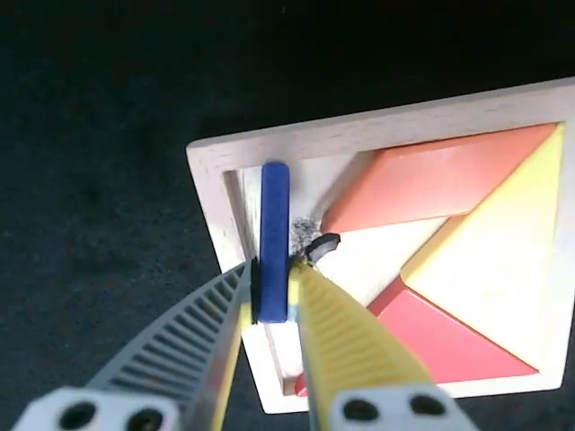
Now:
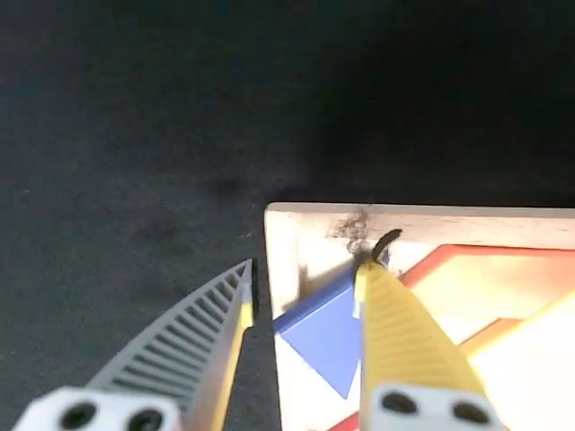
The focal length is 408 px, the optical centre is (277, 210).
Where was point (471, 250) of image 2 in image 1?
[402, 152]
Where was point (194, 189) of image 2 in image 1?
[104, 143]
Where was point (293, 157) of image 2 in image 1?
[202, 86]
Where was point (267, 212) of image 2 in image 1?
[188, 152]
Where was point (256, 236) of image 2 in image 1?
[183, 183]
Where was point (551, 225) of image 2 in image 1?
[475, 108]
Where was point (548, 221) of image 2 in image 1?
[471, 104]
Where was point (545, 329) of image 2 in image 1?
[492, 220]
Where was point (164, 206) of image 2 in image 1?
[77, 169]
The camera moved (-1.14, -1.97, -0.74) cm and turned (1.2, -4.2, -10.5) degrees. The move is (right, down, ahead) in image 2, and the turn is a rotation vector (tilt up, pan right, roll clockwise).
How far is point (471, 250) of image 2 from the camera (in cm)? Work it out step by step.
In image 1: (402, 152)
Lens distortion: small
Without the rotation = (402, 152) rotated by (-1.2, 4.2, 10.5) degrees = (443, 186)
Shift in y = 186 - 250 = -64 px
Pixels from centre = 186 - 210 = -24 px
Depth = (focal length × move down - pixels from centre × move ahead) / shift = (408 × (-1.97) - (-24) × (-0.74)) / (-64) = (-803.76 - 17.76) / (-64) = -821.52 / (-64) = 12.8 cm
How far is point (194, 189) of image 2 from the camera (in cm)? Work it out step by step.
In image 1: (104, 143)
Lens distortion: small
Without the rotation = (104, 143) rotated by (-1.2, 4.2, 10.5) degrees = (152, 127)
Shift in y = 127 - 189 = -62 px
Pixels from centre = 127 - 210 = -83 px
Depth = (focal length × move down - pixels from centre × move ahead) / shift = (408 × (-1.97) - (-83) × (-0.74)) / (-62) = (-803.76 - 61.42) / (-62) = -865.18 / (-62) = 14.0 cm
